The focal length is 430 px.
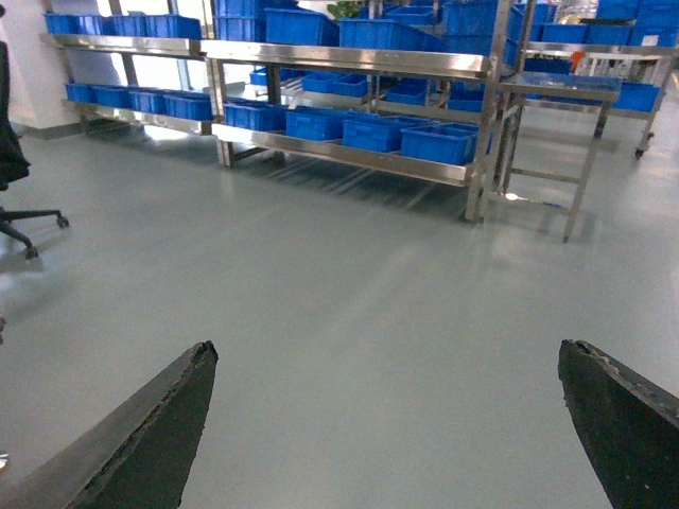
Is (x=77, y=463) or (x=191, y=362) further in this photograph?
(x=191, y=362)

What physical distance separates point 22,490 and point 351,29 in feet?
8.43

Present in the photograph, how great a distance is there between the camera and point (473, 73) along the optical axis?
6.598 ft

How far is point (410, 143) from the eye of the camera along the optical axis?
2.34m

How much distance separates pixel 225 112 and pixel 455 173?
1.69m

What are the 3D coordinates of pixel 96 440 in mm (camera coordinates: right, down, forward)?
(-41, 29, 69)

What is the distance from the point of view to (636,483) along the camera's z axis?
0.08m

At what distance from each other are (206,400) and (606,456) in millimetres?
84

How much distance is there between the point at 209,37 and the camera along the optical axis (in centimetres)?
280.9

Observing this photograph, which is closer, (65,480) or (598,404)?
(65,480)

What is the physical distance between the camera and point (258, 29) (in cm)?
256.6

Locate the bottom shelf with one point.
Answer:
(350,156)

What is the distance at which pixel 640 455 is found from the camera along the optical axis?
0.08m

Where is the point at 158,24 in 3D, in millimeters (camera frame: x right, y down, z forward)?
(-1262, -1606, 2852)

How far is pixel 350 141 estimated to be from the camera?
2582 mm

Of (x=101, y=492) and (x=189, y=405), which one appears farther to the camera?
(x=189, y=405)

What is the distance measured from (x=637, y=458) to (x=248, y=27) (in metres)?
2.95

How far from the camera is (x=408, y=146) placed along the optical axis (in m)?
2.36
